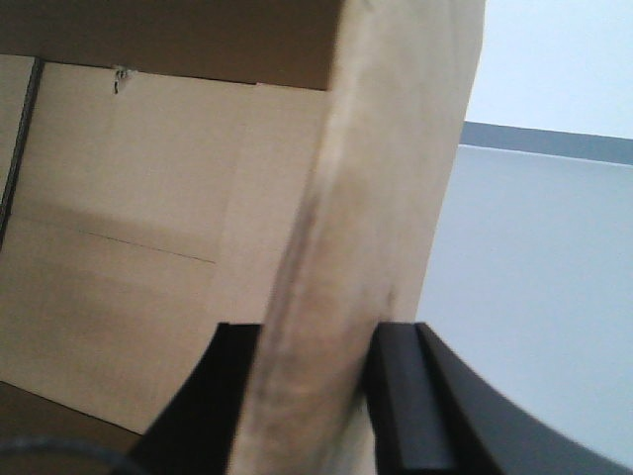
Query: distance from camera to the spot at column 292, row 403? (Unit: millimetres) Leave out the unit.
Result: 73
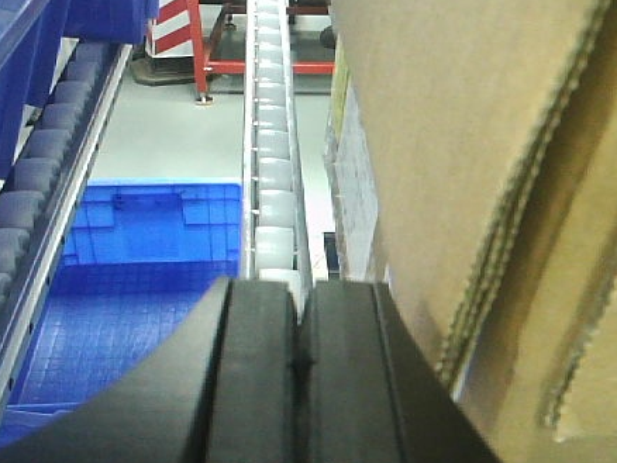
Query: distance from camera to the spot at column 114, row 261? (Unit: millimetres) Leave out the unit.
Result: 1037
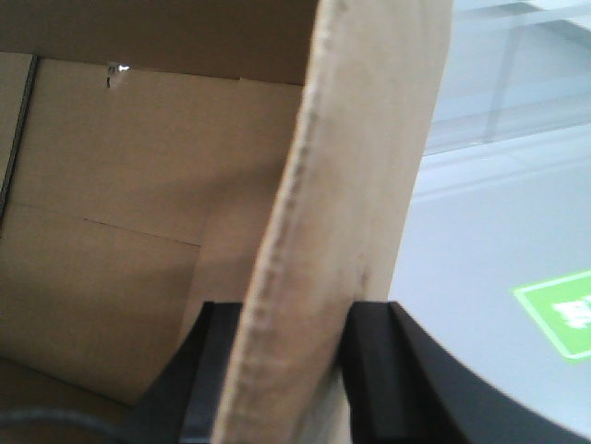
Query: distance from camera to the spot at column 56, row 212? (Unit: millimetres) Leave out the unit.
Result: 386
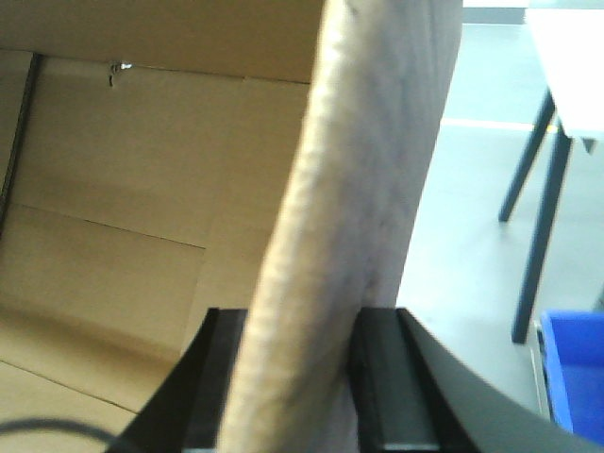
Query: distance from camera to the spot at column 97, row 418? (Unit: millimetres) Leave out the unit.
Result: 316
